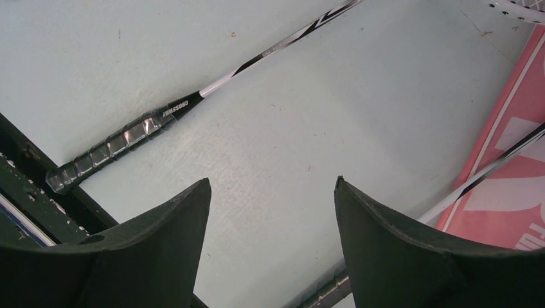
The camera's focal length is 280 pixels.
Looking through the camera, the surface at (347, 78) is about 9.8 inches away.
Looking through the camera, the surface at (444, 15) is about 8.9 inches away.
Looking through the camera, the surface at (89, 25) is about 10.8 inches away.
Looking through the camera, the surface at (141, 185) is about 12.1 inches away.
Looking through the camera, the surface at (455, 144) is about 9.7 inches away.
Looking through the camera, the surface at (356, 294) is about 4.3 inches away.
